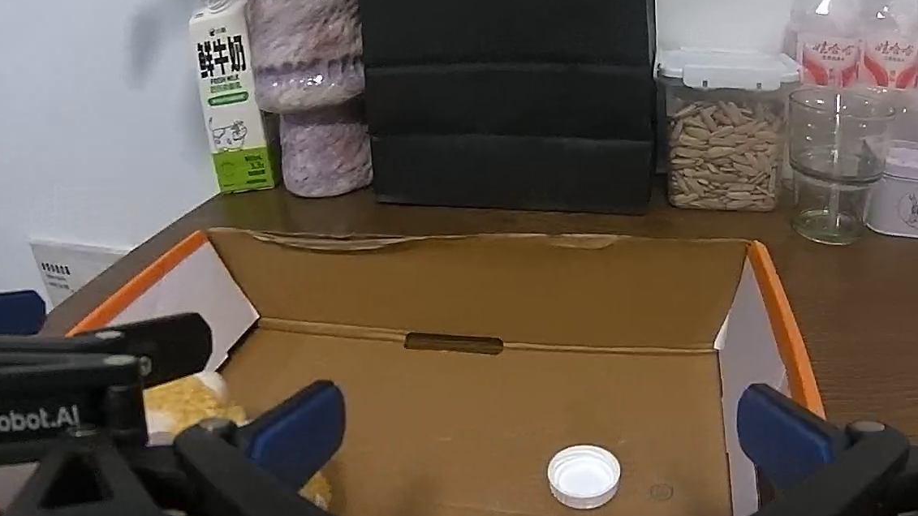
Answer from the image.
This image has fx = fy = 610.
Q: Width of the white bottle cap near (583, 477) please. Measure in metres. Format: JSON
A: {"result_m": 0.031}
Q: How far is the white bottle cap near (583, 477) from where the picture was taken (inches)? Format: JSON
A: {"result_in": 9.3}
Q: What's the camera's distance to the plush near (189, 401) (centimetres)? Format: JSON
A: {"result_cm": 21.1}
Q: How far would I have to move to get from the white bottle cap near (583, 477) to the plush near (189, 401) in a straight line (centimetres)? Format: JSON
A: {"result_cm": 16.6}
